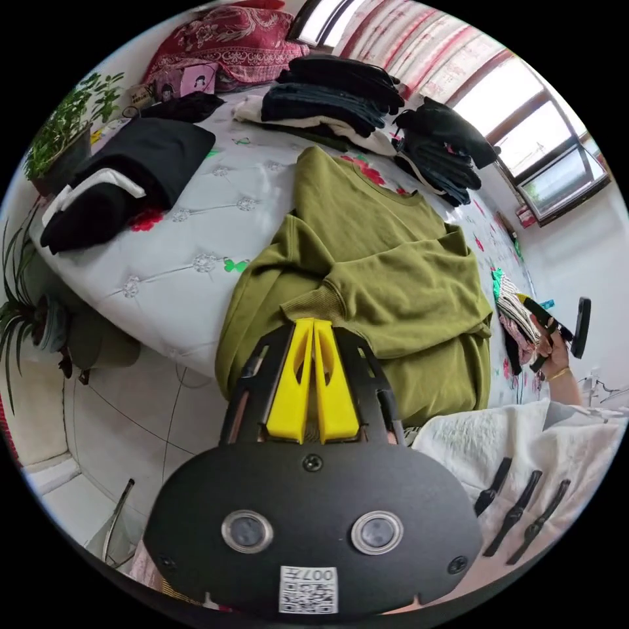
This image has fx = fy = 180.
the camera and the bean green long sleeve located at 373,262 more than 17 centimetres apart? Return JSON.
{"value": true}
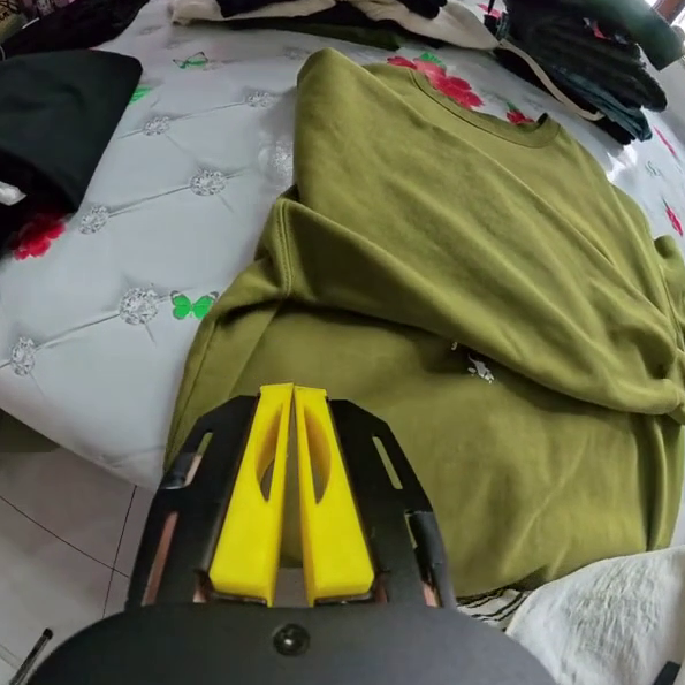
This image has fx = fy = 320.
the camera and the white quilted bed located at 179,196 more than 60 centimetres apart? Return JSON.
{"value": false}
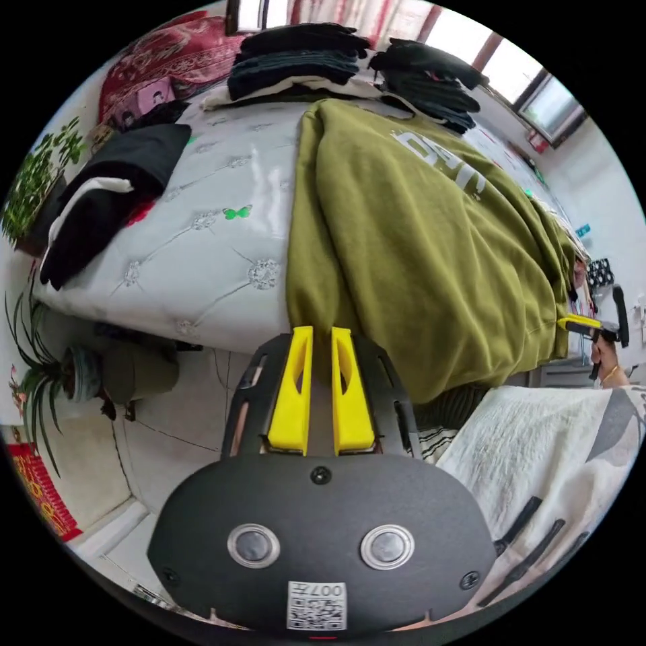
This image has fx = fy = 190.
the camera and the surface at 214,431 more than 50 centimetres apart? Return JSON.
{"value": true}
